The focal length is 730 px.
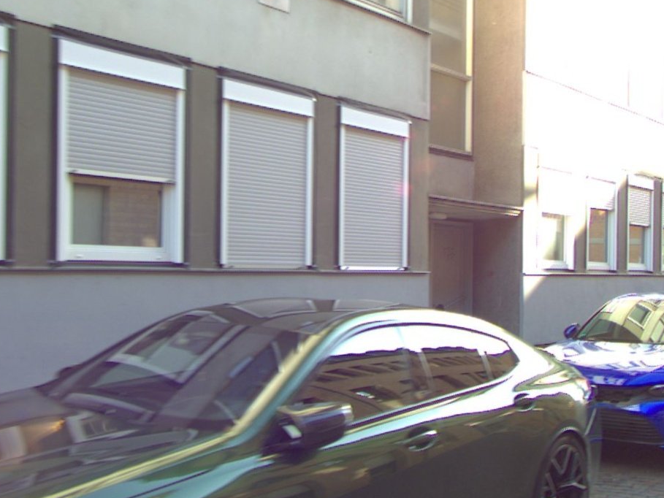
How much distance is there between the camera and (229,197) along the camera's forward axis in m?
6.46

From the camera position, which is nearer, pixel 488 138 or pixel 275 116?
pixel 275 116

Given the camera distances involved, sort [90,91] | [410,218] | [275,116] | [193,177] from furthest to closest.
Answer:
[410,218] > [275,116] > [193,177] > [90,91]

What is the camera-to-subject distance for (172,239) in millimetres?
6031

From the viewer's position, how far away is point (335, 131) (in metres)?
7.48

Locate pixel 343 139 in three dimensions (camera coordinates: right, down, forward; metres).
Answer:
(0.09, -1.06, 7.52)

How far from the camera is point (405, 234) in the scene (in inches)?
333

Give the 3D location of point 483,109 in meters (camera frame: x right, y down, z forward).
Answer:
(2.11, -1.93, 10.99)

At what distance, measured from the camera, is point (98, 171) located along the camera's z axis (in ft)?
17.8

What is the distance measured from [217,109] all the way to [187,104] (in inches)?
12.7

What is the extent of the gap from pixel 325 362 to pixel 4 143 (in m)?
2.70

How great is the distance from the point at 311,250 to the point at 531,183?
4562 millimetres

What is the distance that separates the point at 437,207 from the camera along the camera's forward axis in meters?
9.69

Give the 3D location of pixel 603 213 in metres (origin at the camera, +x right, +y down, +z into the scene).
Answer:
(4.50, -0.56, 13.23)

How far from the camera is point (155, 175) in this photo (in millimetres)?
5838

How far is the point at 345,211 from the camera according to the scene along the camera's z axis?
7.64m

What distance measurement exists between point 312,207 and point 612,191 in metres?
7.11

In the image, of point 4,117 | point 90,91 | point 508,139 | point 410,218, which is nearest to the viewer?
point 4,117

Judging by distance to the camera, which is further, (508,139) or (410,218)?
(508,139)

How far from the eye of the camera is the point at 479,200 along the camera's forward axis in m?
9.65

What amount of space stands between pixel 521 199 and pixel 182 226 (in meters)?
5.98

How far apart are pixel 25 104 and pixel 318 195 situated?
10.4ft

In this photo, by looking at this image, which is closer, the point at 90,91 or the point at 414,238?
the point at 90,91
